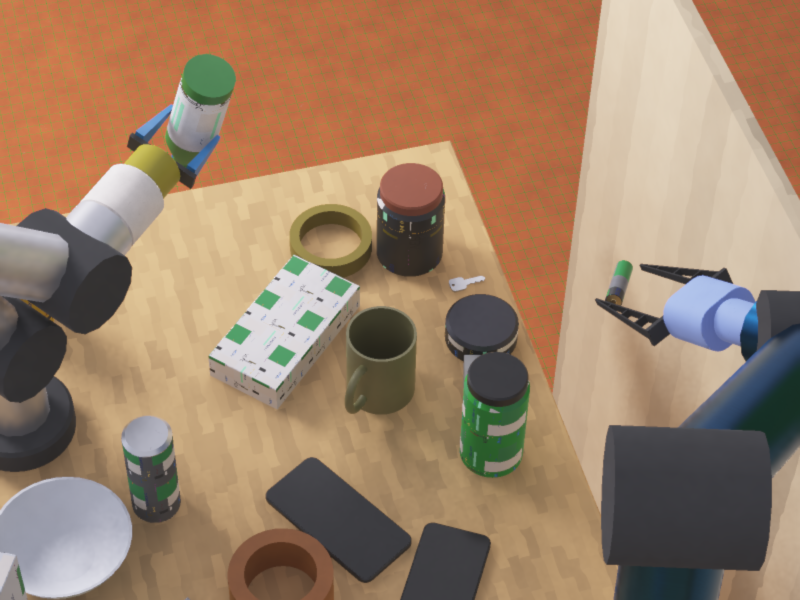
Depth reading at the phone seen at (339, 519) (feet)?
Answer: 7.0
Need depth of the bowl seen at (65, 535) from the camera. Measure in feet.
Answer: 7.0
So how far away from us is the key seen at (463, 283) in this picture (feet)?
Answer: 7.7
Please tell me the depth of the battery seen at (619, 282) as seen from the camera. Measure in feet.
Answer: 6.7
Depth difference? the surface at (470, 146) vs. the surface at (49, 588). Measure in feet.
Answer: 4.6
